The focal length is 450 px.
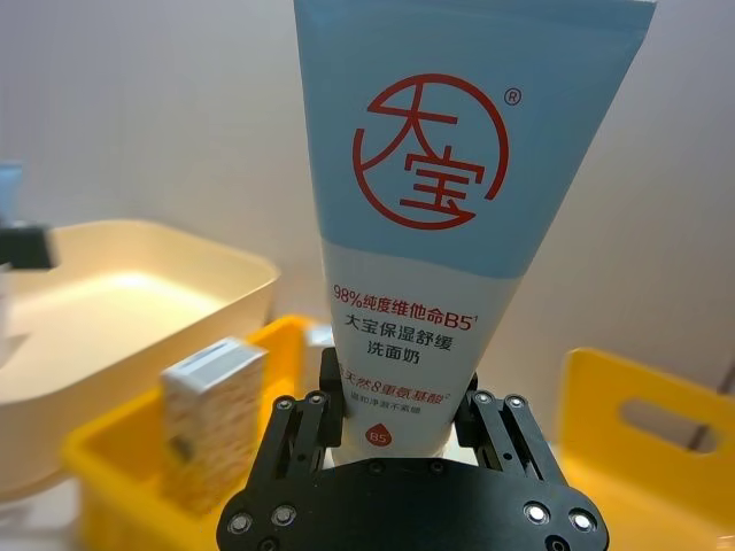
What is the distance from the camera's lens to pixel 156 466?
31.2 centimetres

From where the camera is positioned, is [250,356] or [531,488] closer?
[531,488]

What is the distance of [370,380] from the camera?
0.475 ft

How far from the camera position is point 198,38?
51.1 centimetres

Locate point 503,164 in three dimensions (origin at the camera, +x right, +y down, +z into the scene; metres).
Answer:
(0.031, -0.025, 0.103)

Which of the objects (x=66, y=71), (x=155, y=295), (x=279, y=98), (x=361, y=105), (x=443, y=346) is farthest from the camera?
(x=66, y=71)

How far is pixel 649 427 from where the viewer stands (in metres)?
0.427

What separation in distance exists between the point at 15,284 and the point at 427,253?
52.7 centimetres

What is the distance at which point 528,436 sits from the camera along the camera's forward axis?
0.138 m

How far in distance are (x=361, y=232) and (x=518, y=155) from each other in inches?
1.72

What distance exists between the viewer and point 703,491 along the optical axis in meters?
0.393

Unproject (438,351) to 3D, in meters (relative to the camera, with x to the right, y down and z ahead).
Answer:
(0.021, 0.023, 0.136)

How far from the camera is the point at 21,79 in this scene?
645 millimetres

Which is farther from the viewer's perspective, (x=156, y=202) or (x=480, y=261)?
(x=156, y=202)

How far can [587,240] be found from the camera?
40.8 centimetres

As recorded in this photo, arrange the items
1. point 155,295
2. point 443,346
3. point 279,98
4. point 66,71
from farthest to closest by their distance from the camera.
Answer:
1. point 66,71
2. point 155,295
3. point 279,98
4. point 443,346

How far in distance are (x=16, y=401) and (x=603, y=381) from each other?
44.3 centimetres

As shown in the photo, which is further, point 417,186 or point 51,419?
point 51,419

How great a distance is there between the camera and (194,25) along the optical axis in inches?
20.02

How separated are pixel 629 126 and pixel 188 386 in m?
0.392

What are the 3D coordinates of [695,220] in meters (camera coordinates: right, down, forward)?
(0.272, -0.045, 0.373)

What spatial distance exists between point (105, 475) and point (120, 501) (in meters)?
0.019

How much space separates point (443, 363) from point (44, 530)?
0.932 feet
